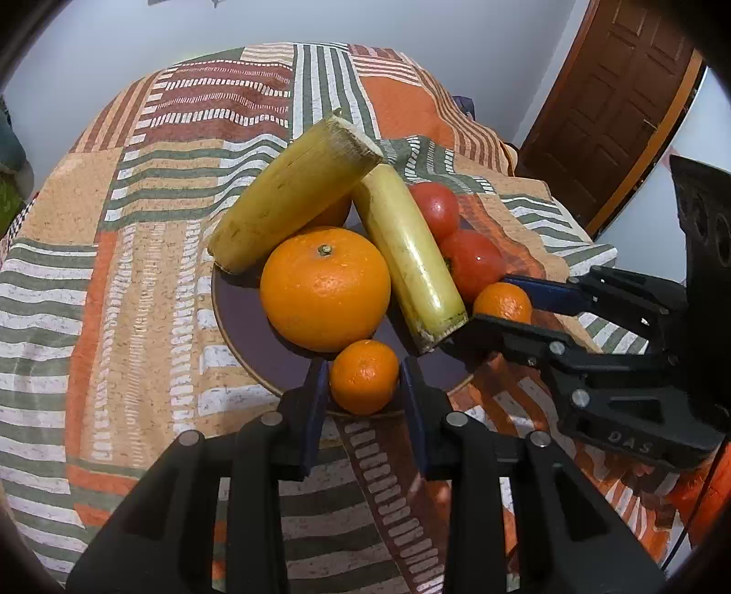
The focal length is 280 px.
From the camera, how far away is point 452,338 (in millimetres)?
156

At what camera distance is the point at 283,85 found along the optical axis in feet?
0.972

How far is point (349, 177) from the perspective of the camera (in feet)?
0.372

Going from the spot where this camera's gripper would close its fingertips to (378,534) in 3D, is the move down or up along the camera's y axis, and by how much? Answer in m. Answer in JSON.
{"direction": "down", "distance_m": 0.080}

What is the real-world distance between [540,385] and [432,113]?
0.371 meters

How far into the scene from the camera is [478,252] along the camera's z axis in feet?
0.516

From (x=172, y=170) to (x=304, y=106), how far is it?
0.603 ft

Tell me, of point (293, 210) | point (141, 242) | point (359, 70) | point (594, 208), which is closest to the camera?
point (293, 210)

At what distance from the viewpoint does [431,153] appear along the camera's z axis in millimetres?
313

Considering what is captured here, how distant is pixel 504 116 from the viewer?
152.7cm

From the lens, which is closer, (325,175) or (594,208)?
(325,175)

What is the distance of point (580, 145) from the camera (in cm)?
127.6

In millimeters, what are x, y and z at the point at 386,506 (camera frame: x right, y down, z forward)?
(10, 102, 108)

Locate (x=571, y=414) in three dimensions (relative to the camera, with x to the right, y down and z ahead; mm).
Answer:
(69, 40, 69)

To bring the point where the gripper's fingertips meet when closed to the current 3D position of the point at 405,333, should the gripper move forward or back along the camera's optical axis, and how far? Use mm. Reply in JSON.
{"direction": "forward", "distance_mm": 34}

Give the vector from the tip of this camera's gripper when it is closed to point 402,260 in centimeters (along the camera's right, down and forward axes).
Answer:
(1.9, -5.3, 1.7)

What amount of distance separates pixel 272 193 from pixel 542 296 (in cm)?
15.2

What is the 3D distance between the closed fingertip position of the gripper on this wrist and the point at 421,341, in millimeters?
34

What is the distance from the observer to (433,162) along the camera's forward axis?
0.319 meters

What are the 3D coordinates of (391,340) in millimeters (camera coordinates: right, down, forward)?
(14, 26, 161)

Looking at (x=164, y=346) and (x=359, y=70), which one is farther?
(x=359, y=70)

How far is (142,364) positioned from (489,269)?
22.2 centimetres

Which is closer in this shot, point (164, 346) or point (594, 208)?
point (164, 346)

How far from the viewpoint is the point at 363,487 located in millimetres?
112

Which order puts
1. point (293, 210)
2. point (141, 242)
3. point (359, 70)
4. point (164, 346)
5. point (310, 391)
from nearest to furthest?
point (310, 391) → point (293, 210) → point (164, 346) → point (141, 242) → point (359, 70)

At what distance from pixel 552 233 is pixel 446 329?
0.686 ft

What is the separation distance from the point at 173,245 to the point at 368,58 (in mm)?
477
